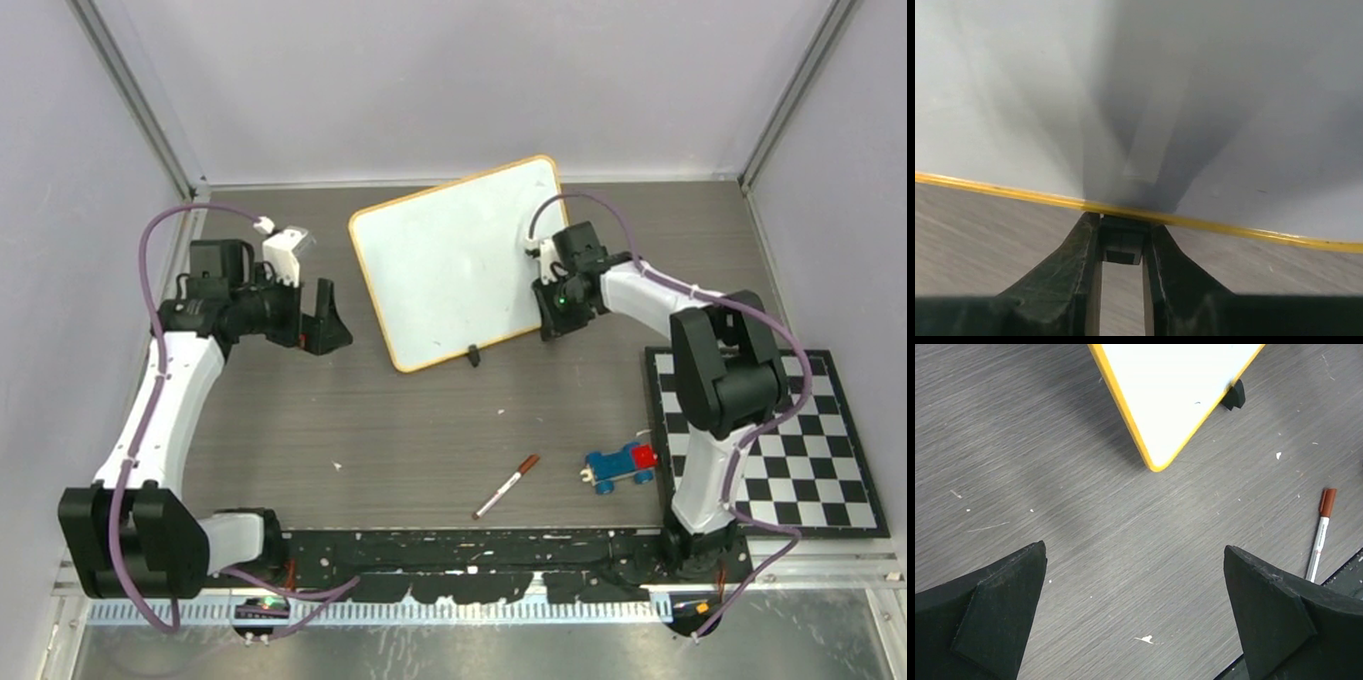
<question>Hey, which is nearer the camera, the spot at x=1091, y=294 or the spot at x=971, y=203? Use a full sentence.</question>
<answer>Between the spot at x=1091, y=294 and the spot at x=971, y=203, the one more in the foreground is the spot at x=1091, y=294.</answer>
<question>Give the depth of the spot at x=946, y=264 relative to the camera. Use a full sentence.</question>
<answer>The z-distance from the camera to the spot at x=946, y=264 is 7 inches.</answer>
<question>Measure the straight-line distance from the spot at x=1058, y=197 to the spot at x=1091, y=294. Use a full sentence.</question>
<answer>The distance of the spot at x=1058, y=197 from the spot at x=1091, y=294 is about 3 inches.</answer>
